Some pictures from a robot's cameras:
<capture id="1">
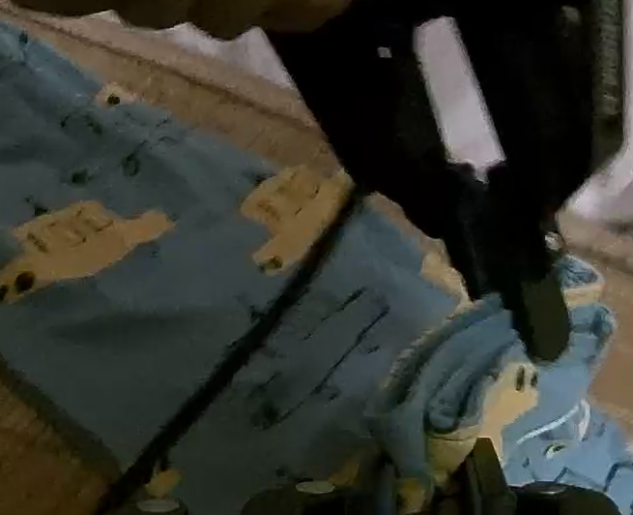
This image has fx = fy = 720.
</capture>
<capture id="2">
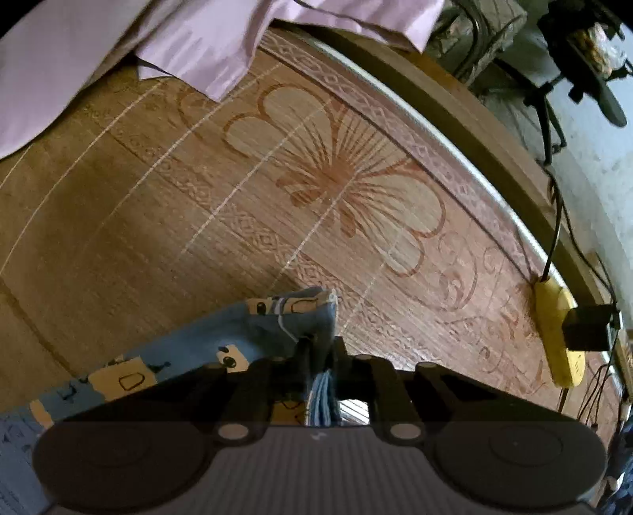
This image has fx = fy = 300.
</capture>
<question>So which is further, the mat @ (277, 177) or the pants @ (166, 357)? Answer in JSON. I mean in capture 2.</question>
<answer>{"result": "mat"}</answer>
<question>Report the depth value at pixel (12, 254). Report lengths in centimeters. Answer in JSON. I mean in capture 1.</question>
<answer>{"result_cm": 26.9}</answer>
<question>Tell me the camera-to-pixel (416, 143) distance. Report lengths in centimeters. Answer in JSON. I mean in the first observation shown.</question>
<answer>{"result_cm": 22.0}</answer>
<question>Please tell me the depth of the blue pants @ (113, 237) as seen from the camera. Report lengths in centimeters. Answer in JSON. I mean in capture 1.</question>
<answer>{"result_cm": 30.6}</answer>
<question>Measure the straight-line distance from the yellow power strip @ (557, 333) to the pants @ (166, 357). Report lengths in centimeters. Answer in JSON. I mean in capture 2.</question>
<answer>{"result_cm": 39.3}</answer>
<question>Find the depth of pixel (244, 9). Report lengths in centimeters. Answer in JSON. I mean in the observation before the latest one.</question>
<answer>{"result_cm": 15.4}</answer>
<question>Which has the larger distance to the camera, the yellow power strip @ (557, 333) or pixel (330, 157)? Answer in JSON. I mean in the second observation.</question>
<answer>{"result": "yellow power strip @ (557, 333)"}</answer>
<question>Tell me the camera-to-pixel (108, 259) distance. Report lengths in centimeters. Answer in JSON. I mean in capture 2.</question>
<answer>{"result_cm": 15.7}</answer>
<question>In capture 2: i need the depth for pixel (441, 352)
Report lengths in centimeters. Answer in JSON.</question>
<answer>{"result_cm": 22.8}</answer>
